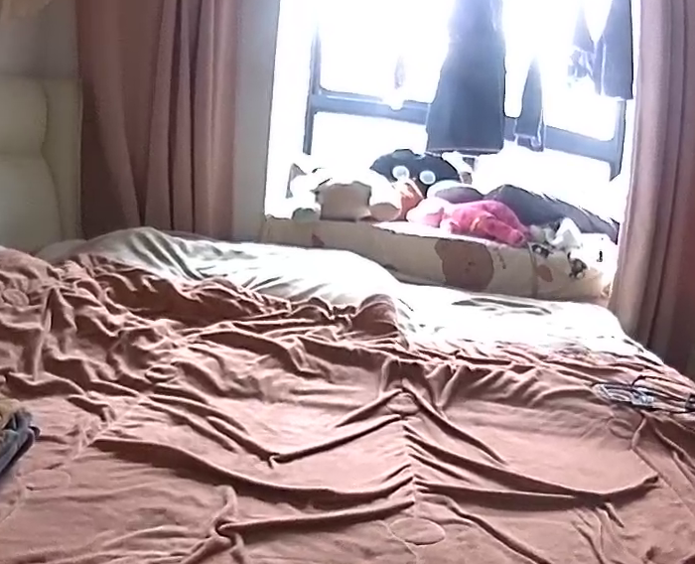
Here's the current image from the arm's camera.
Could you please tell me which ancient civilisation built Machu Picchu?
The Inca
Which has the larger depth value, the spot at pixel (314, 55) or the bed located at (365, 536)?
The spot at pixel (314, 55).
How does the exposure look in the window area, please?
Very bright and overexposed
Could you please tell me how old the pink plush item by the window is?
I can't tell its age from the photo.
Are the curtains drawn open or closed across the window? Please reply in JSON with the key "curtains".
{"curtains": "open"}
